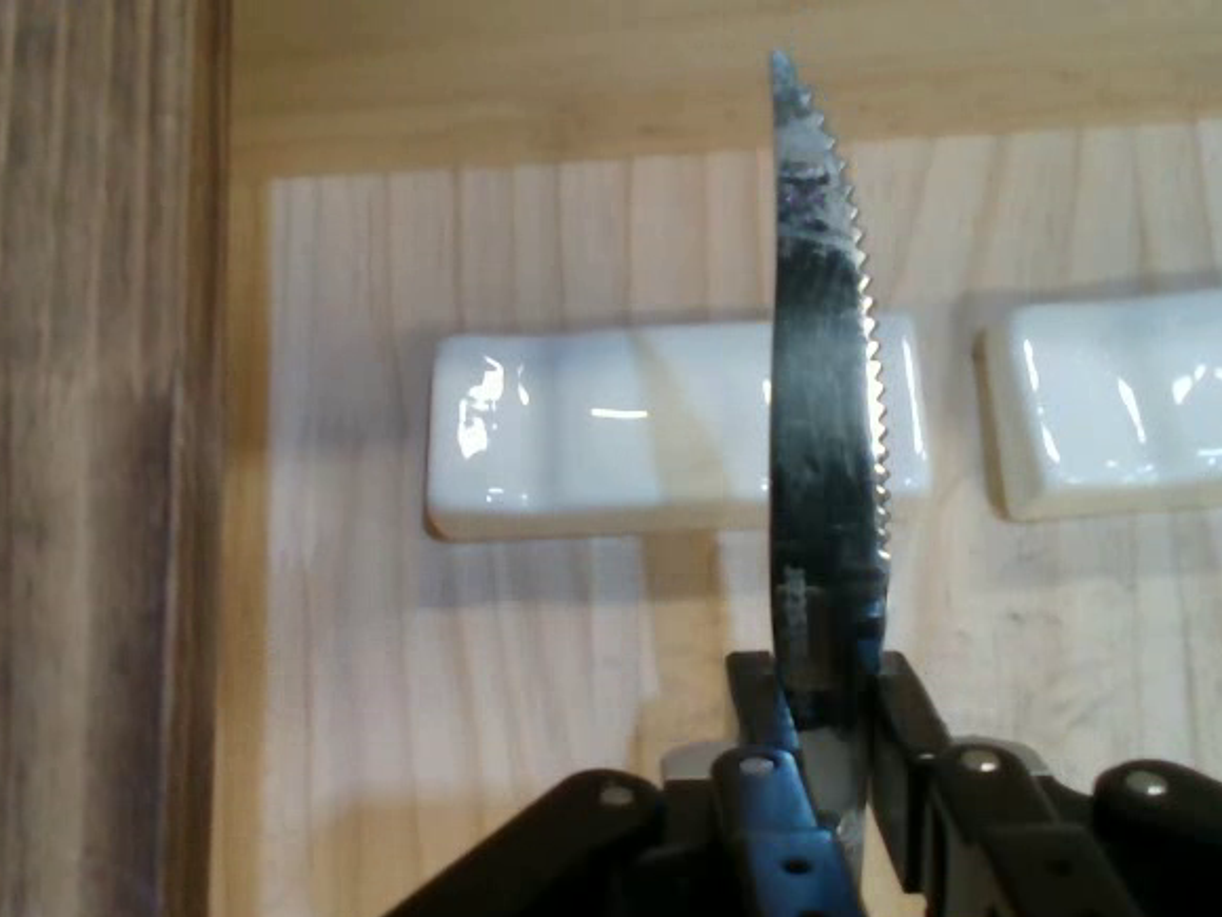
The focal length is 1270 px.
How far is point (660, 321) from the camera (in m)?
0.292
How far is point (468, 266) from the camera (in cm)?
29.8
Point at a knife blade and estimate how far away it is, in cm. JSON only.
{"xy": [829, 458], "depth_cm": 16.3}
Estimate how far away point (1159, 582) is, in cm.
27.1
